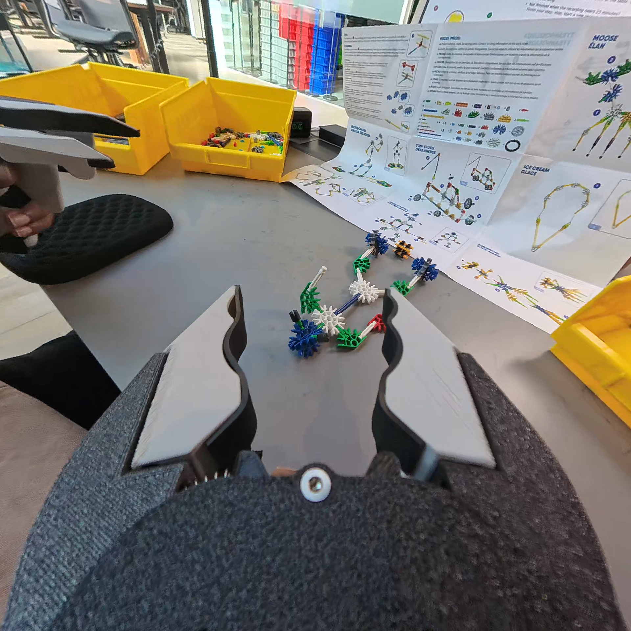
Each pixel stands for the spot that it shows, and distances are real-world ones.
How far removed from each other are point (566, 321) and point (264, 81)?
588.0 centimetres

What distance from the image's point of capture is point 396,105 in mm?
487

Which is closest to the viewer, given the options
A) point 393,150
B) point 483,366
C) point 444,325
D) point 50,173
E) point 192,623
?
point 192,623

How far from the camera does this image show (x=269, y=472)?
0.202 m

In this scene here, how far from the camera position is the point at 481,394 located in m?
0.075

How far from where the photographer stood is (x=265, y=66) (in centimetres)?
456.0

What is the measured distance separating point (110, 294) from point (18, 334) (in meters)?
1.105

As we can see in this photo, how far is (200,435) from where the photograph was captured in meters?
0.064

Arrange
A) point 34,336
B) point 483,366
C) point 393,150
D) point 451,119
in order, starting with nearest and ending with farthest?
point 483,366 < point 451,119 < point 393,150 < point 34,336

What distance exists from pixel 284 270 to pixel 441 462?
1.055ft

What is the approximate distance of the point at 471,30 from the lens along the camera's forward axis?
1.245 ft

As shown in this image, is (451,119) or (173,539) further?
(451,119)

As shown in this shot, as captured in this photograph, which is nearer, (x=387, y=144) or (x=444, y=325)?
(x=444, y=325)

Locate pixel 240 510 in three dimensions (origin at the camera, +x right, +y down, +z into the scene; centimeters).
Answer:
(-1.4, 3.5, 4.8)

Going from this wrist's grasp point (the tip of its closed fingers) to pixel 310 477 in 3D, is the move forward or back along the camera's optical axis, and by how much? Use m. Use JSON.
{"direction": "back", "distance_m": 0.099}

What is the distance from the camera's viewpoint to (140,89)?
0.596 meters

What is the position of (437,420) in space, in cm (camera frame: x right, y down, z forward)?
(3.2, 2.7, 6.9)

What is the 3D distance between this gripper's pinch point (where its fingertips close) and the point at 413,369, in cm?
8.2

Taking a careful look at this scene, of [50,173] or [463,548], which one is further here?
[50,173]

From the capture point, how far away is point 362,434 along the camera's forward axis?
22.9 centimetres

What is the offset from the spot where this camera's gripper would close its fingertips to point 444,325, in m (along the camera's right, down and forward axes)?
(0.159, 0.026, 0.173)

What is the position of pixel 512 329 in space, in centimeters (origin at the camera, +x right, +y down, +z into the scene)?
(24.8, 1.8, 33.4)

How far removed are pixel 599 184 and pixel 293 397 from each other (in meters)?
0.508

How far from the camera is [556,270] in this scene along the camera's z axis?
41.4 cm

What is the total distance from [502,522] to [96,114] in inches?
14.68

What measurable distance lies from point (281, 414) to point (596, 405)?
0.324 meters

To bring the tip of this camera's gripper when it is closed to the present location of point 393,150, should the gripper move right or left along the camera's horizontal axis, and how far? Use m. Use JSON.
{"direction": "right", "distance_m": 0.160}
